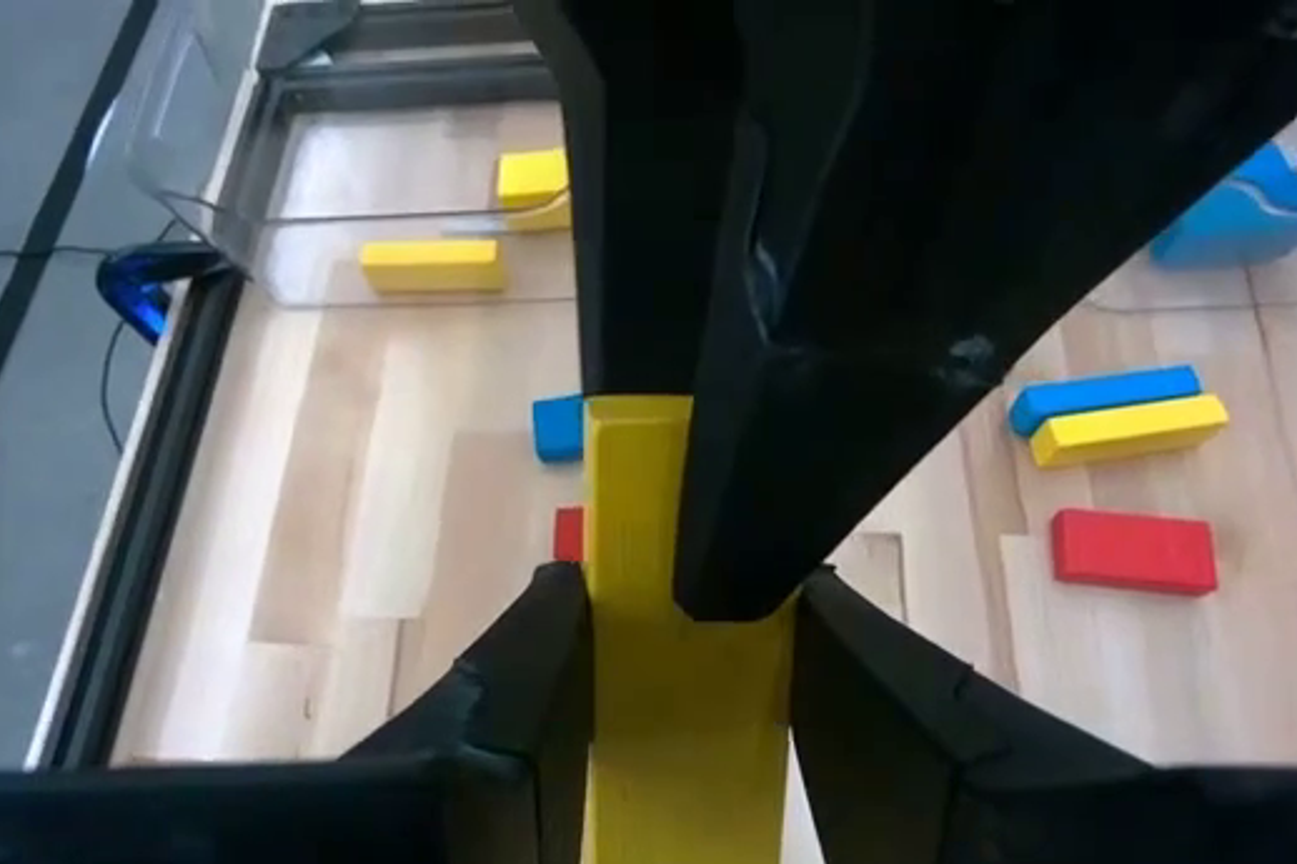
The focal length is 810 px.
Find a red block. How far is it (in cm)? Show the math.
Pixel: (1140, 552)
Opposite edges: (1130, 587), (1137, 517)
Apparent span = √((1137 - 1130)² + (587 - 517)²) = 70 px
Physical span ≈ 3.1 cm
Distance from the camera = focal length · physical span / apparent span = 810 · 3.1 / 70 = 35.9 cm
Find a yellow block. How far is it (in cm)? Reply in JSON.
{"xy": [1132, 429], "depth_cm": 35.7}
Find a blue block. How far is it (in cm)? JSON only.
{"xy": [1050, 399], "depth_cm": 36.7}
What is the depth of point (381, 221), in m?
0.471
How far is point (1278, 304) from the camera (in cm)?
40.0
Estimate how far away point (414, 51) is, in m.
0.528
